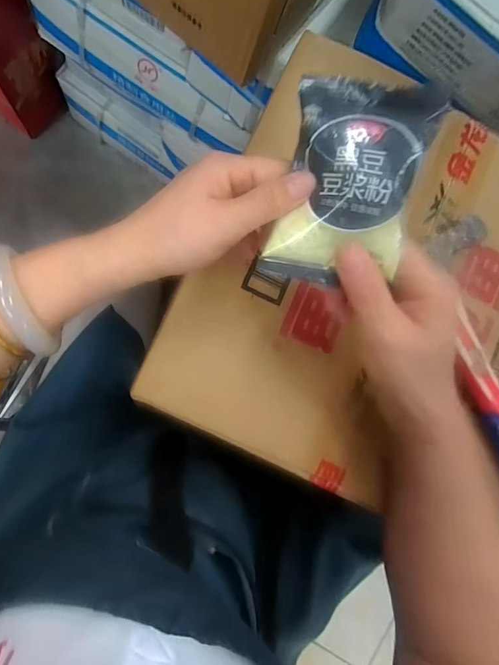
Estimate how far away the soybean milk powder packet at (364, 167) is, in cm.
21.4
